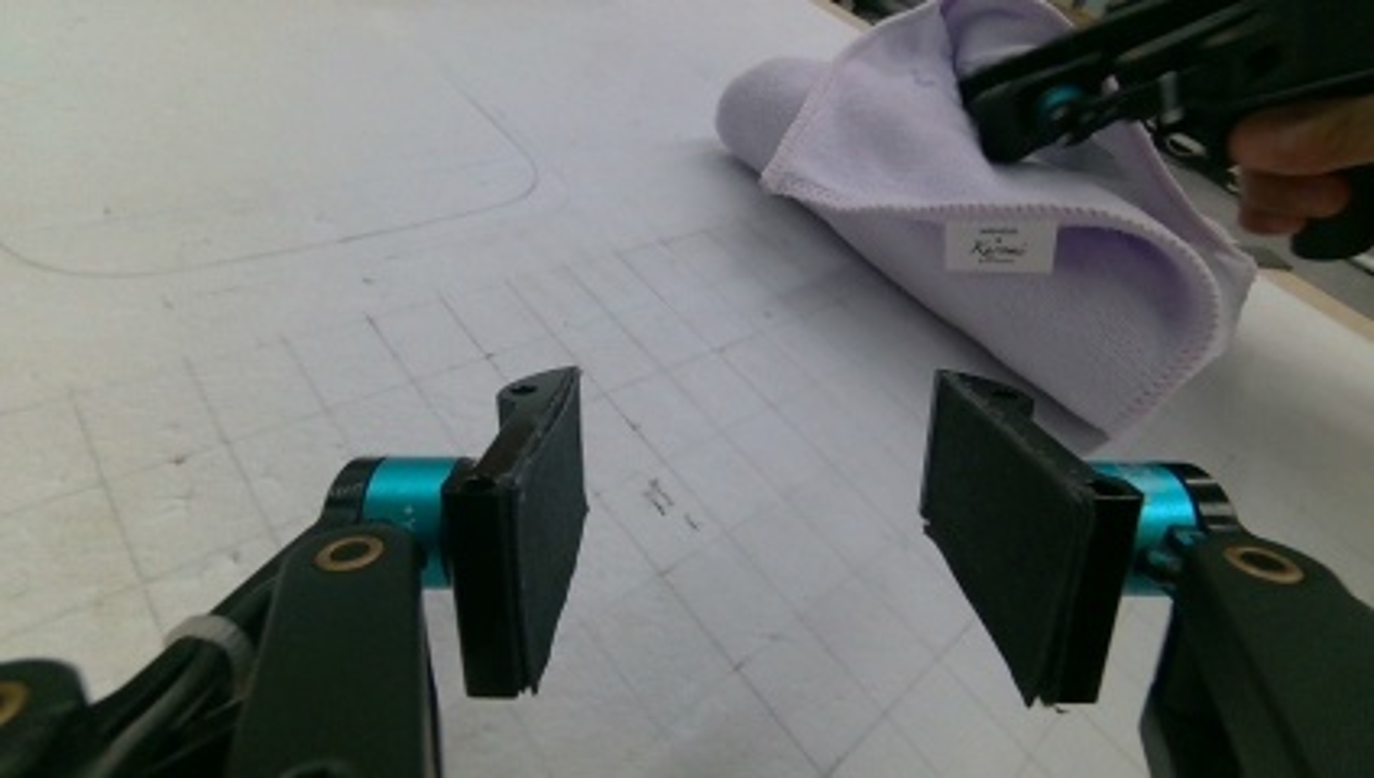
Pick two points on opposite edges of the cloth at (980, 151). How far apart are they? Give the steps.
Actual size: about 15.2 cm
Edges: (846, 52), (1230, 335)
Size in the image = sqrt((1230 - 846)^2 + (335 - 52)^2) = 477 px
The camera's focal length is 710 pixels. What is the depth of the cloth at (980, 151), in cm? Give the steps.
Depth = focal length * actual size / size in the image = 710 * 15.2 / 477 = 22.6 cm
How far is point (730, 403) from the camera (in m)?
0.189
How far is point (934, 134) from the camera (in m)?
0.231
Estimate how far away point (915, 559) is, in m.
0.169
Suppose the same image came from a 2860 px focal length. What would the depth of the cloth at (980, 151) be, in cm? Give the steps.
Depth = focal length * actual size / size in the image = 2860 * 15.2 / 477 = 91.1 cm
